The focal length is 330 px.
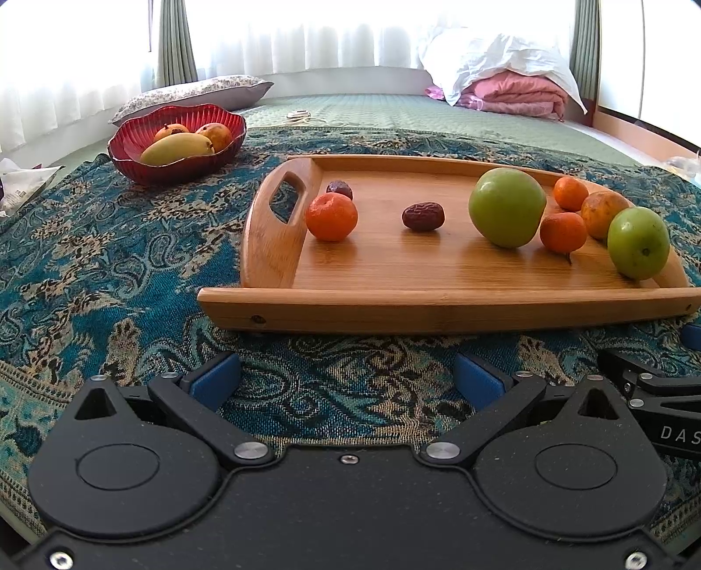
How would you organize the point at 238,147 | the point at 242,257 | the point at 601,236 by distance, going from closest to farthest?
1. the point at 242,257
2. the point at 601,236
3. the point at 238,147

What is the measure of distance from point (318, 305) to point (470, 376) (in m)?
0.07

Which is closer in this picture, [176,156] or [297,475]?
[297,475]

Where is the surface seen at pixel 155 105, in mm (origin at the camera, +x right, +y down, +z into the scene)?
(-747, -660, 976)

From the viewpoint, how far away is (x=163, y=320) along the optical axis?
0.546 ft

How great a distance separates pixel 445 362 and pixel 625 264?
0.17m

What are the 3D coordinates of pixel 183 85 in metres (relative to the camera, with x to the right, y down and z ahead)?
(-0.690, -0.795, 1.073)

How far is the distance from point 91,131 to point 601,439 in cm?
154.7

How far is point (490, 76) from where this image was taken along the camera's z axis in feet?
3.58

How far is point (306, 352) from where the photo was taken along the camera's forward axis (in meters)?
0.16

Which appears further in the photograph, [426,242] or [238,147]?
[238,147]

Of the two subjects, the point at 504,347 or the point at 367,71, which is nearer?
the point at 504,347

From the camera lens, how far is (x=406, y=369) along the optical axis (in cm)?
14.8

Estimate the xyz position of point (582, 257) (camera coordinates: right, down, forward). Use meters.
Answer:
(0.188, -0.015, 0.215)

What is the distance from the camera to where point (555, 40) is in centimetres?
116.8

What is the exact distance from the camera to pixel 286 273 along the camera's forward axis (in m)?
0.19

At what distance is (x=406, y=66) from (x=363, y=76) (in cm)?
22.7

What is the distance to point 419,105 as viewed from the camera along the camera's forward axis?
1111 mm

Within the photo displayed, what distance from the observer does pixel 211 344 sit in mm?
157

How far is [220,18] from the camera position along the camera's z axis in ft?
3.97

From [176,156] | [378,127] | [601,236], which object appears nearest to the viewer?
[601,236]

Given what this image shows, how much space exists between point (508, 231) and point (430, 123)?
68.4 cm

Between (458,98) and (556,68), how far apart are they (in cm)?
52.3
